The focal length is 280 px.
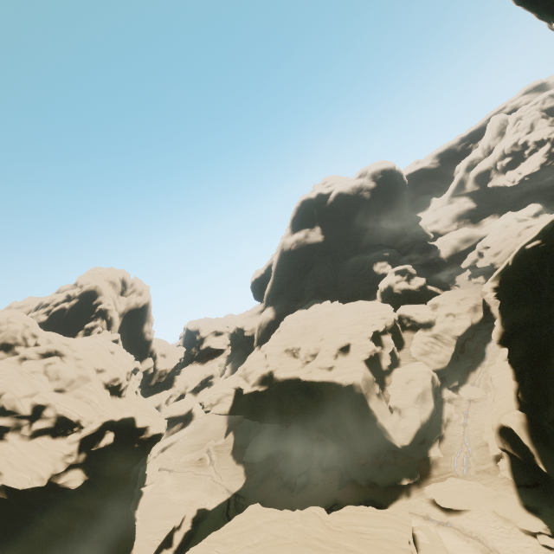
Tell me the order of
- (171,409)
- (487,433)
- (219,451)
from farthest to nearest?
(171,409), (219,451), (487,433)

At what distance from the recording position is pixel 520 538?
808 inches

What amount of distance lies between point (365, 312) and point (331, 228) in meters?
35.4

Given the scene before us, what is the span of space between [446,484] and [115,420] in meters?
40.7

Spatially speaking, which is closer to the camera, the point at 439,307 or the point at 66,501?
the point at 66,501

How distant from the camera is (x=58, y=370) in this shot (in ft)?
144

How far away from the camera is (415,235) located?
2776 inches

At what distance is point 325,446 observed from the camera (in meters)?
40.8

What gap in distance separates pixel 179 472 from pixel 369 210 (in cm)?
7644

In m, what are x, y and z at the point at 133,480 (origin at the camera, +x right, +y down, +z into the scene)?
(-21.56, 30.68, 41.69)

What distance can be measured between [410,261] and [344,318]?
93.6 feet

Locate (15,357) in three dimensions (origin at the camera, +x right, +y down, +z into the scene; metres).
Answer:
(-43.34, 13.25, 45.84)

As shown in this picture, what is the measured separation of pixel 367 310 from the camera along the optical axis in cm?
4912

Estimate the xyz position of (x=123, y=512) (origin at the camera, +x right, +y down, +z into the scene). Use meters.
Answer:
(-20.38, 31.29, 36.75)

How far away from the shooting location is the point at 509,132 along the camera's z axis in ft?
225

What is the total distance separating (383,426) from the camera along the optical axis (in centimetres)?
3253

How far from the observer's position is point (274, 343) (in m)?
50.1

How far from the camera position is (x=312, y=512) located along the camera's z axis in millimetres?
21297

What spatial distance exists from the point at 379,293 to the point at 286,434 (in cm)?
3209

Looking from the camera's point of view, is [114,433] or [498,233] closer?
[114,433]

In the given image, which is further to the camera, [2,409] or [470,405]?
[2,409]

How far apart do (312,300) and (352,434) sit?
1361 inches

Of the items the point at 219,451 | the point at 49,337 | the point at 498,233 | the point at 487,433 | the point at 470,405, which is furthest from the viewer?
the point at 219,451
